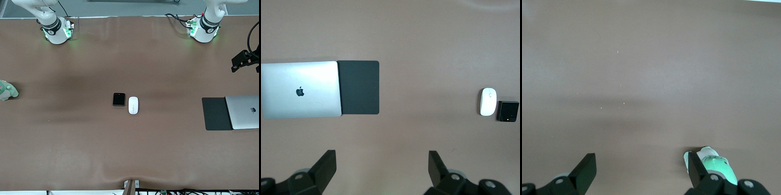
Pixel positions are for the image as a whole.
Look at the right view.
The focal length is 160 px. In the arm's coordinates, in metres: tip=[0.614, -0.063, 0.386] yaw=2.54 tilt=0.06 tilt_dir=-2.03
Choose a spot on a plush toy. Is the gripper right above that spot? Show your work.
Plush toy: at (714, 164)
Going straight down, the gripper lands at: (649, 109)
Error right in the picture ≈ 0.169 m
Error up in the picture ≈ -0.126 m
Picture right, in the arm's axes = (cos(yaw), sin(yaw)) = (cos(2.54), sin(2.54)) = (-0.824, 0.566)
Picture up, in the arm's axes = (-sin(yaw), cos(yaw)) = (-0.566, -0.824)
Move = error right × picture right + error up × picture up = 0.169 × (-0.824, 0.566) + (-0.126) × (-0.566, -0.824) = (-0.068, 0.199) m
New position = tip + move = (0.614, -0.063) + (-0.068, 0.199) = (0.546, 0.136) m
Distance to move = √((-0.068)² + 0.199²) = 0.210 m
Lined up (within 0.02 m)? 0.210 ≥ 0.02, so no
